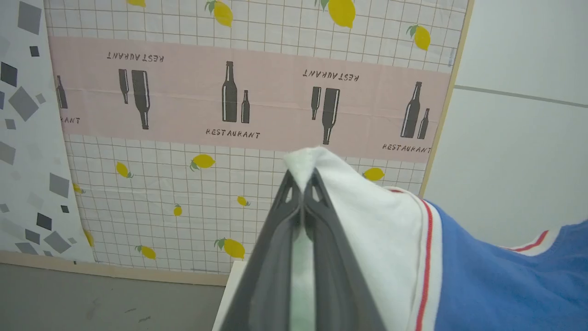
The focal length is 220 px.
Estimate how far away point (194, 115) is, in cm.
70.1
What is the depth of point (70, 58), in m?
0.632
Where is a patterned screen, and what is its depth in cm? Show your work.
Position in the image: (248, 110)
Opposite edges: (65, 136), (433, 136)
Apparent size = 433 - 65 = 368 px
Physical size: about 123.1 cm
Distance from the camera = focal length * physical size / apparent size = 220 * 123.1 / 368 = 73.6 cm
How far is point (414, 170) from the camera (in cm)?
79.3
